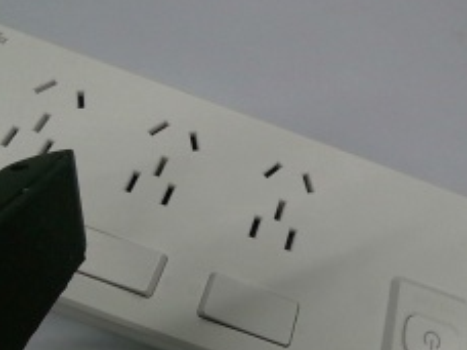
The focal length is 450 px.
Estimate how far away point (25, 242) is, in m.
0.07
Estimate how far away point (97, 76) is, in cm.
16.8
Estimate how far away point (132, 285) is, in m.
0.13
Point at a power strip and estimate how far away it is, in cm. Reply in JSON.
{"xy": [281, 265], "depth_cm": 14.6}
